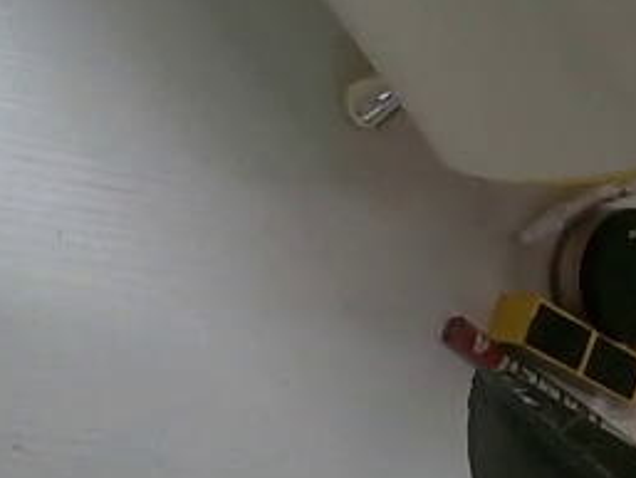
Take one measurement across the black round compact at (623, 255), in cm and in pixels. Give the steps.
True size ≈ 5.8 cm
Edges: (623, 209), (623, 340)
Size in pixels = 340 − 209 = 131 px
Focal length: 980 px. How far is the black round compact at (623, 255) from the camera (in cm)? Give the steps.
Distance from the camera = focal length × true size ÷ size in pixels = 980 × 5.8 ÷ 131 = 43.4 cm
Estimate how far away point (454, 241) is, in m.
0.419
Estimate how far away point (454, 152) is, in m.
0.304
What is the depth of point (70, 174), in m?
0.348
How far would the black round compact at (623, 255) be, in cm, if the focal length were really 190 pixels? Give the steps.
Distance from the camera = focal length × true size ÷ size in pixels = 190 × 5.8 ÷ 131 = 8.4 cm
